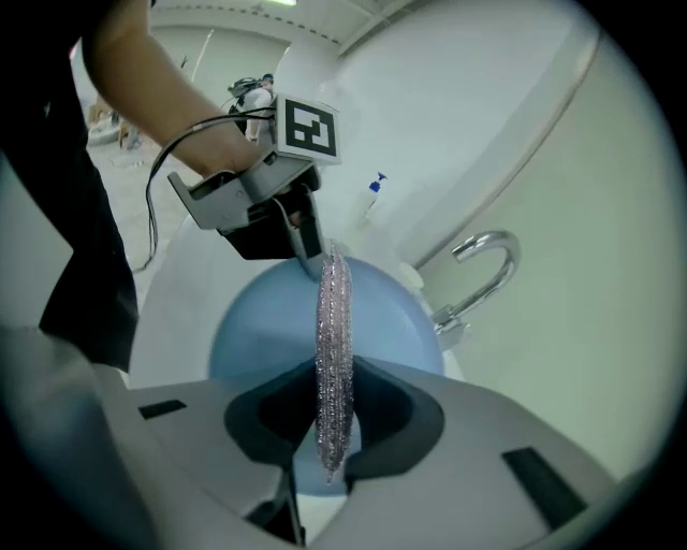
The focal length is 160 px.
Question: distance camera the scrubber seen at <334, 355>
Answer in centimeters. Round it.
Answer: 9

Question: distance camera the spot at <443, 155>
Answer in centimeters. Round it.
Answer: 34

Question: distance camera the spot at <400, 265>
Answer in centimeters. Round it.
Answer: 34

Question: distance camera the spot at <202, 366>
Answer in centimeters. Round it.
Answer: 16

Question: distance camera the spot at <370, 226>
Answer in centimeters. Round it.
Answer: 54

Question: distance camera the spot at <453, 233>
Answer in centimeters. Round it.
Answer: 46

